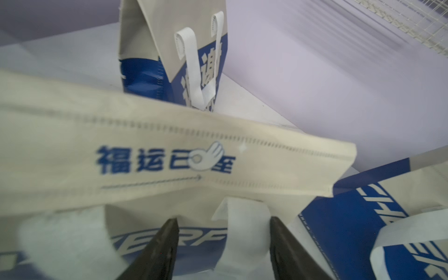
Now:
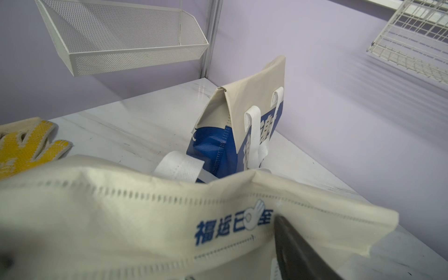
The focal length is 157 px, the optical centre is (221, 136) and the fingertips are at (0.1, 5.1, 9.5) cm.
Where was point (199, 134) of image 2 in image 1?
[127, 69]
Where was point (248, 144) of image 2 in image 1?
[188, 78]
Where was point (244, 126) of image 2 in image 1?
[177, 52]
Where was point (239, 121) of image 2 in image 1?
[167, 43]
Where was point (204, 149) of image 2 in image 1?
[139, 89]
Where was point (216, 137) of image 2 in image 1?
[150, 72]
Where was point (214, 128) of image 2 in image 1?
[144, 60]
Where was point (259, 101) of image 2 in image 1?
[194, 23]
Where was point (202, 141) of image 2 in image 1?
[135, 79]
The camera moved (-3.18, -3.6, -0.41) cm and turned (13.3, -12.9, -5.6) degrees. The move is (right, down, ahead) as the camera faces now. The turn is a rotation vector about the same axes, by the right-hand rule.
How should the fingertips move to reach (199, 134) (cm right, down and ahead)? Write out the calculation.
Match in image 1: (127, 69)
Lens distortion: small, but non-square pixels can throw off triangulation
Estimated depth ~ 24.6 cm
Right of the camera = (x - centre x) * depth / focal length = (199 - 221) * 24.6 / 157 = -3.4 cm
Down from the camera = (y - centre y) * depth / focal length = (134 - 136) * 24.6 / 157 = -0.3 cm
From the fingertips = (right, down, depth) - fingertips = (-3.4, -0.3, 24.6) - (0.1, 5.1, 9.5) = (-3.5, -5.4, 15.1) cm
Is that point where the fingertips would close? no
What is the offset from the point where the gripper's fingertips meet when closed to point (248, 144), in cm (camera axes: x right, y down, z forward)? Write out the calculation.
Match in image 1: (188, 78)
Lens distortion: small, but non-square pixels can throw off triangulation
Estimated depth ~ 24.0 cm
Right of the camera = (x - centre x) * depth / focal length = (248 - 221) * 24.0 / 157 = 4.1 cm
Down from the camera = (y - centre y) * depth / focal length = (144 - 136) * 24.0 / 157 = 1.2 cm
From the fingertips = (right, down, depth) - fingertips = (4.1, 1.2, 24.0) - (0.1, 5.1, 9.5) = (4.0, -3.9, 14.5) cm
Is that point where the fingertips would close? no
